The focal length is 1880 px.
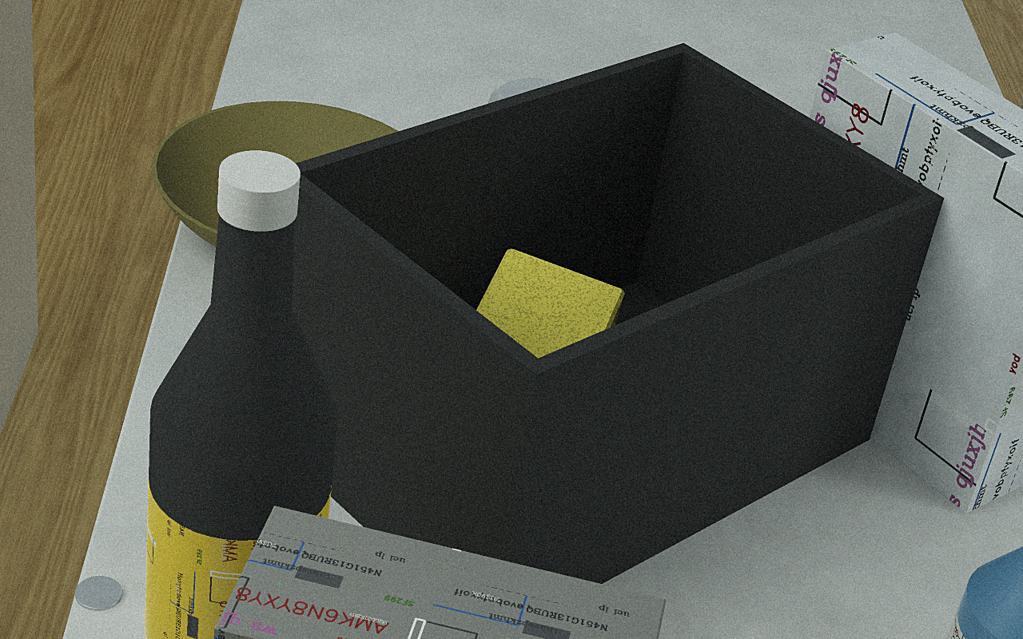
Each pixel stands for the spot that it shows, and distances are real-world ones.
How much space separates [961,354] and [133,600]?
466mm

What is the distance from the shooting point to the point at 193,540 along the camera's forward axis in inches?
29.88

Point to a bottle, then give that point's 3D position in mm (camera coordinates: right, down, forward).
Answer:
(235, 410), at (-107, 36, 729)

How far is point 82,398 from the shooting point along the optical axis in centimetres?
248.6

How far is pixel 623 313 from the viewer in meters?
1.18

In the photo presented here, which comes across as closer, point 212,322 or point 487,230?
point 212,322

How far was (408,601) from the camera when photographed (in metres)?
0.64

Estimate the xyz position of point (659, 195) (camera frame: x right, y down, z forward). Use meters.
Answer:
(0.093, -0.078, 1.174)

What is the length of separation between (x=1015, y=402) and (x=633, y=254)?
10.77 inches

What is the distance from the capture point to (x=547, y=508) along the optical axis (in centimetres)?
90.6

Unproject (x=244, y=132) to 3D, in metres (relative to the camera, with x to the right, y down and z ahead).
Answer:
(-0.178, -0.125, 1.254)

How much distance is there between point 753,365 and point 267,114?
0.44m

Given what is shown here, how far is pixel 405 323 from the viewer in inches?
35.65

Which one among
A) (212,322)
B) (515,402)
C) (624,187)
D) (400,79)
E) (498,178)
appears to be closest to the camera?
(212,322)

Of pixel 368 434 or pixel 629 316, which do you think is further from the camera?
pixel 629 316

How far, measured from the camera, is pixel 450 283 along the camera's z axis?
1.08 meters

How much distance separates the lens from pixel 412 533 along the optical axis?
959 mm

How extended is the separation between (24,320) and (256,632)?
195.1 centimetres
